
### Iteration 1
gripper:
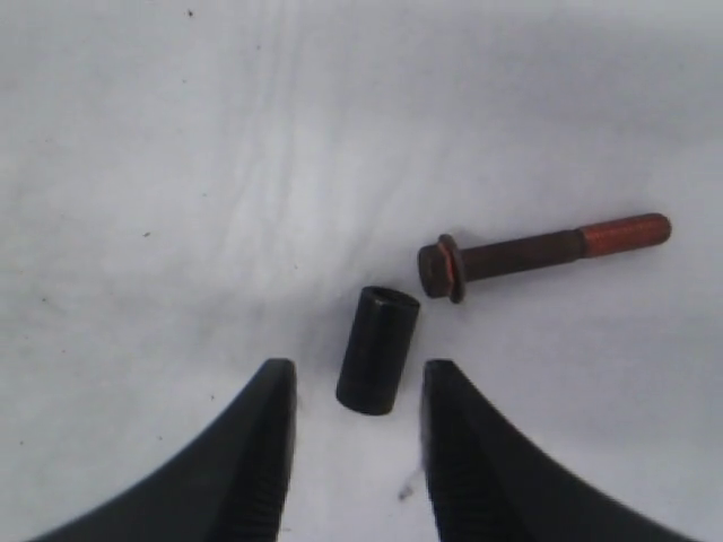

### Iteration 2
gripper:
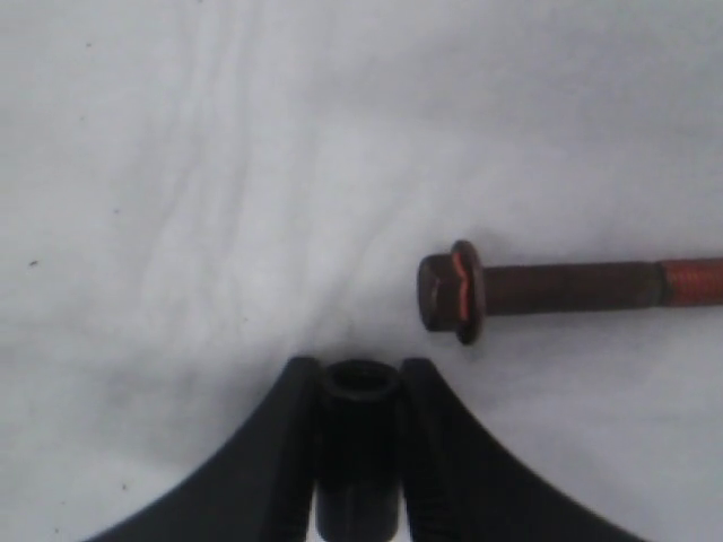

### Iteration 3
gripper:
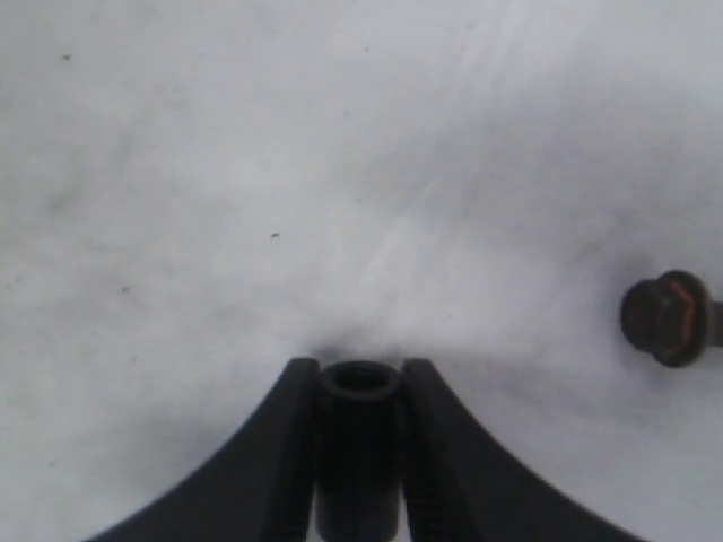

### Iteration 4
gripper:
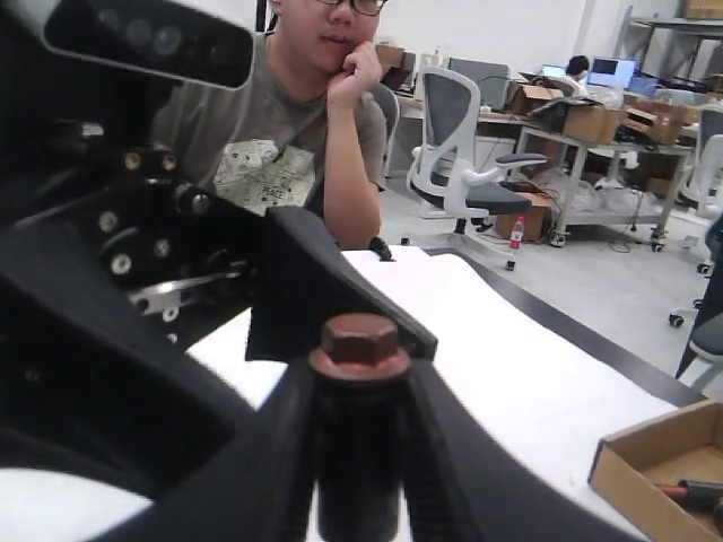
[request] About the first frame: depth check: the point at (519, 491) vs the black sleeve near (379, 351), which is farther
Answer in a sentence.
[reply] Of the point at (519, 491) and the black sleeve near (379, 351), the more remote from the camera is the black sleeve near (379, 351).
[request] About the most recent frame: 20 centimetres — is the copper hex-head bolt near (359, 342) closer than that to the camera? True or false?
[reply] True.
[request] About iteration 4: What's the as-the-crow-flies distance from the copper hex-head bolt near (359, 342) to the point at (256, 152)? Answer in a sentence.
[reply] The segment joining the copper hex-head bolt near (359, 342) and the point at (256, 152) has a length of 77.2 centimetres.
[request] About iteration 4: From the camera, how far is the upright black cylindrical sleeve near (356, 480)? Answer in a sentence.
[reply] Measured from the camera, the upright black cylindrical sleeve near (356, 480) is 10.5 centimetres away.
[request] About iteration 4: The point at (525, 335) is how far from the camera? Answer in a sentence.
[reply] The estimated depth of the point at (525, 335) from the camera is 63.2 centimetres.
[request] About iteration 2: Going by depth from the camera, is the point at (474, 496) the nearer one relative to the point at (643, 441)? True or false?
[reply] True.
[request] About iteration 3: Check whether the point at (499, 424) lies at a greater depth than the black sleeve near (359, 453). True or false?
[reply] True.
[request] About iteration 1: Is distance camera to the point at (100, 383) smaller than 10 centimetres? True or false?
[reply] False.
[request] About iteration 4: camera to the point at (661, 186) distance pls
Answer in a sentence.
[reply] From where the picture was taken, the point at (661, 186) is about 388.6 centimetres away.
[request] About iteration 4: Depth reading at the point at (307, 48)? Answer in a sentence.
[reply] The range from the camera to the point at (307, 48) is 77.9 centimetres.
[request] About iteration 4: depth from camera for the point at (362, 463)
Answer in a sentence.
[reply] From the lens, the point at (362, 463) is about 10.4 centimetres away.
